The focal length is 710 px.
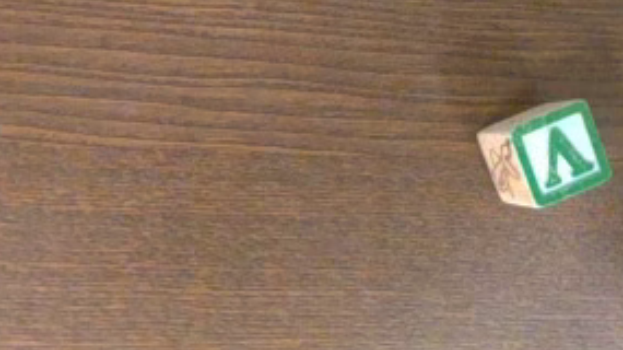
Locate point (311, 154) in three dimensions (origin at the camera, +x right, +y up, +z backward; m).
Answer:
(-0.001, 0.008, -0.269)

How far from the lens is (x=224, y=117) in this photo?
0.867 ft

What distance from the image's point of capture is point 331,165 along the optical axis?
27.0 centimetres

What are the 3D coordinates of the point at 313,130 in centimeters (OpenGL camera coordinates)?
(0.0, 1.7, -26.9)

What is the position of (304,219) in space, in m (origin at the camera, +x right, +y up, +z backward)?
(-0.003, -0.017, -0.269)

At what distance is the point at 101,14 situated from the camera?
257 millimetres

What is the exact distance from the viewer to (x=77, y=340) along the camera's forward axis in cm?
25.8

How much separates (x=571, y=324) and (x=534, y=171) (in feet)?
0.244

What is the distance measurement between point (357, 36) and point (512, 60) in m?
0.061

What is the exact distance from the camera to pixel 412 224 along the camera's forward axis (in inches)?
10.82

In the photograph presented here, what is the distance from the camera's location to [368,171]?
10.72 inches

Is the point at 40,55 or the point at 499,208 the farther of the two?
the point at 499,208

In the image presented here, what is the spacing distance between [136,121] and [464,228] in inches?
5.16

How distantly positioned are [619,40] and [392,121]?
9.6 cm

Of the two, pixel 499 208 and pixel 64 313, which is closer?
pixel 64 313

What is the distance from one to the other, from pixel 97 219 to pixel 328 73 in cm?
10.2

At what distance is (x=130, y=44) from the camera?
0.850 feet

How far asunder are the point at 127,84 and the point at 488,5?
5.50 inches

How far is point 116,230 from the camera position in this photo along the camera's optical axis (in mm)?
259

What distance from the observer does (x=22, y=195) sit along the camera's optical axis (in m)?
0.254

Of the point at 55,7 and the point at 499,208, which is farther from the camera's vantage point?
the point at 499,208
